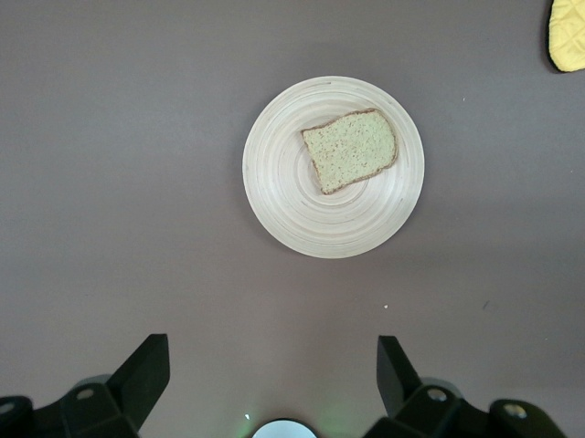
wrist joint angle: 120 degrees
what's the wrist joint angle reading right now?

120 degrees

Depth of the surface at [149, 178] from the viewer?

Relative to the camera, the surface at [149, 178] sits at a depth of 64.2 cm.

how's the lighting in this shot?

it's a bit dim and fairly even, with soft shadows.

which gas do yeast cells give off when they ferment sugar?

carbon dioxide

What is the depth value of the surface at [164, 407]?

Looking through the camera, the surface at [164, 407] is about 72.4 cm away.

distance from camera to the surface at [558, 151]?

The distance from the camera to the surface at [558, 151] is 61.4 cm.

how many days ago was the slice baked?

i can't tell from a photo when it was baked.

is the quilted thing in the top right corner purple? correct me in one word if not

yellow

What distance is the bread at pixel [351, 149] from the camera at?

Seen from the camera, the bread at pixel [351, 149] lies at a depth of 59.0 cm.

